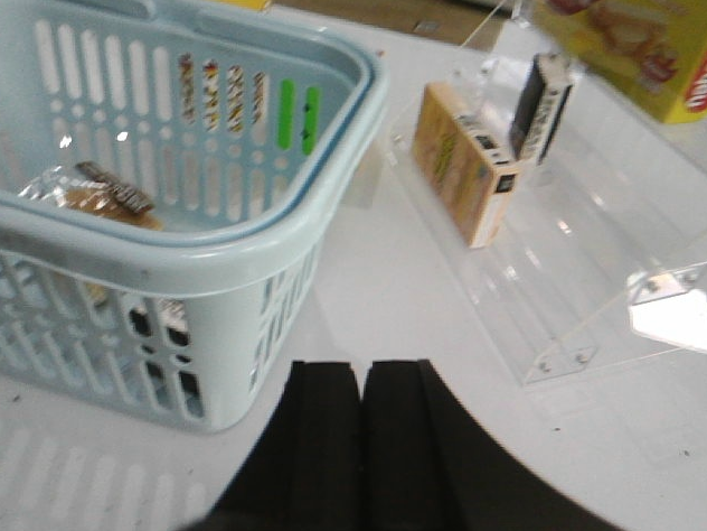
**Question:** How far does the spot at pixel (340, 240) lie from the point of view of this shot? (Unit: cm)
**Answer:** 50.1 cm.

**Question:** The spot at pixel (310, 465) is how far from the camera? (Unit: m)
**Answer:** 0.081 m.

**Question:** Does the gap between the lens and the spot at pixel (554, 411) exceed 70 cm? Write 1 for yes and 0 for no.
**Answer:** 0

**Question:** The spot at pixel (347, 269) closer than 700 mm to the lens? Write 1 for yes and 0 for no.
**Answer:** 1

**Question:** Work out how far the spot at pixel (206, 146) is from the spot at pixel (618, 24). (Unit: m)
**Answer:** 0.329 m.

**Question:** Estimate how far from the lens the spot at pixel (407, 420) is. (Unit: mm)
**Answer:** 94 mm.

